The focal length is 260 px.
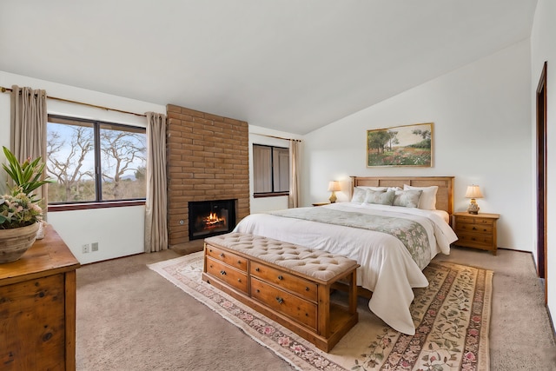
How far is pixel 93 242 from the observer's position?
3502 mm

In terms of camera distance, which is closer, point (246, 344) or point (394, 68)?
point (246, 344)

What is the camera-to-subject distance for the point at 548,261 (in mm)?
2188

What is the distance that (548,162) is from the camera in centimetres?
215

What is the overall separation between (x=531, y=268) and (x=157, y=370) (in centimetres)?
412

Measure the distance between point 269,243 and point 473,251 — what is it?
3351 mm

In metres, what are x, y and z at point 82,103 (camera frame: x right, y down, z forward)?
(-2.50, -1.05, 3.38)

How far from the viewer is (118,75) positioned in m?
3.23

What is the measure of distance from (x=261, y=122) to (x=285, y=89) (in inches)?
51.2

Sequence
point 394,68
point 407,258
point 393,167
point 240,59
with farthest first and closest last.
point 393,167, point 394,68, point 240,59, point 407,258

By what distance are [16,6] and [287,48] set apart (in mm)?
2492

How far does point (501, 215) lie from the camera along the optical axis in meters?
4.03

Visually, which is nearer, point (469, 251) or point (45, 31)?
point (45, 31)

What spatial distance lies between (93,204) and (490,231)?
5.58 meters

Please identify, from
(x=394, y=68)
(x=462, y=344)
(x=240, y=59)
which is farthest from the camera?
(x=394, y=68)

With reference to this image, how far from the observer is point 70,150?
344 centimetres

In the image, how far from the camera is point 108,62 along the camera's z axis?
298 centimetres

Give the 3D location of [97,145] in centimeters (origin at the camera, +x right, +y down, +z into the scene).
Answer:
(-250, -55, 365)

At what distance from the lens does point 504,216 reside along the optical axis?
4020 mm

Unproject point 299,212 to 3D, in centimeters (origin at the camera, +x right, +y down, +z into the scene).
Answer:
(29, 37, 362)

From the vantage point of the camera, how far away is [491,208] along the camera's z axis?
4.11m

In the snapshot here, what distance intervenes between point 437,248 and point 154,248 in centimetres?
390

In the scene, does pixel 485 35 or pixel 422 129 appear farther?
pixel 422 129
